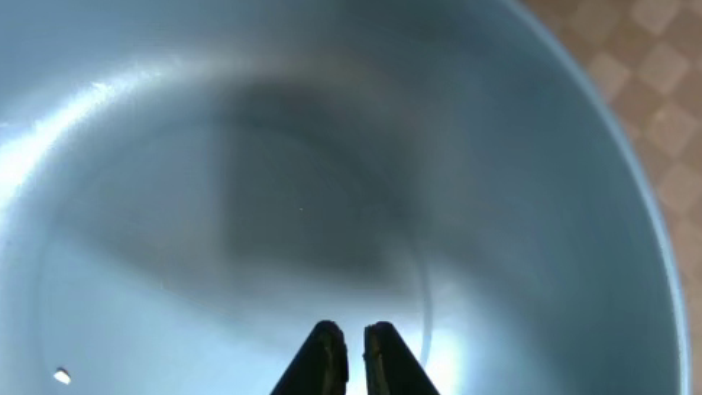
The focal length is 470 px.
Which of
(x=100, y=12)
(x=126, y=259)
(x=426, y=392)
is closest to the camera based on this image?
(x=426, y=392)

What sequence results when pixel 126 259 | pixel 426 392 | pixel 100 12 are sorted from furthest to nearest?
pixel 126 259, pixel 100 12, pixel 426 392

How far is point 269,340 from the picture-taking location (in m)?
0.14

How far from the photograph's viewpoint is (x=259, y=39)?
12.0cm

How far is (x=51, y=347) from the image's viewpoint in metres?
0.14

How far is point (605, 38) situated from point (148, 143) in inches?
5.28

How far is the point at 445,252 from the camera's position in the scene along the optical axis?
131 mm

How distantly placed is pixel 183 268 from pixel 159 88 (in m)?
0.05

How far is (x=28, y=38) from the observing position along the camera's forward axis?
11.3 centimetres

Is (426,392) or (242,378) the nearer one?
(426,392)

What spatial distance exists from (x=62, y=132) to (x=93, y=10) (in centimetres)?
3.6

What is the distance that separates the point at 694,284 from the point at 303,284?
0.375 feet

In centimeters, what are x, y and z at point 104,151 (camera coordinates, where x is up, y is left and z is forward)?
(1.3, 6.9, 13.1)

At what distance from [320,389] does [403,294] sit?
66 mm

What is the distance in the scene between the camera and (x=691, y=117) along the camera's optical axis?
0.14 meters

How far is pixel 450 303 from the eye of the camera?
5.21 inches

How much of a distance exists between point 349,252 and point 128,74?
0.254 ft

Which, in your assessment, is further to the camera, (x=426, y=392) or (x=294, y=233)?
(x=294, y=233)

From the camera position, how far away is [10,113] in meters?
0.12

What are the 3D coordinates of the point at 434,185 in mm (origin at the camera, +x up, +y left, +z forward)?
(3, -23, 127)

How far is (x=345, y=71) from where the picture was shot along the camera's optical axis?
0.400 ft

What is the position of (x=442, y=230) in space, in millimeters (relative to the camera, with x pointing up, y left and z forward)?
(-9, -25, 129)
